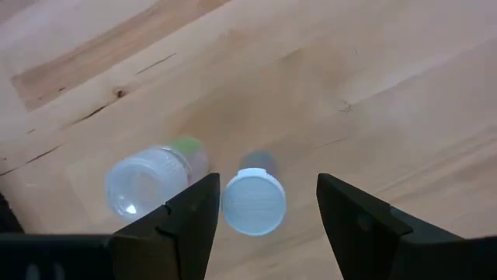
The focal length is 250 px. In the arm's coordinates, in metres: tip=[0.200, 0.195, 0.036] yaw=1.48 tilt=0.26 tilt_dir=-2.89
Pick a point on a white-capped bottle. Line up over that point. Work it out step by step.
White-capped bottle: pixel (254, 204)
Going straight down, the gripper lands at: (273, 185)
Gap right in the image ≈ -0.008 m
Gap up in the image ≈ -0.006 m
Image right, in the arm's axes = (cos(yaw), sin(yaw)) = (cos(1.48), sin(1.48)) = (0.091, 0.996)
Image up, in the arm's axes = (-sin(yaw), cos(yaw)) = (-0.996, 0.091)
Move = gap right × image right + gap up × image up = -0.008 × (0.091, 0.996) + (-0.006) × (-0.996, 0.091) = (0.005, -0.009) m
Goal = tip + move = (0.200, 0.195) + (0.005, -0.009) = (0.205, 0.186) m
Distance to move = √(0.005² + (-0.009)²) = 0.010 m
Lined up before moving (within 0.02 m)? 0.010 < 0.02, so yes
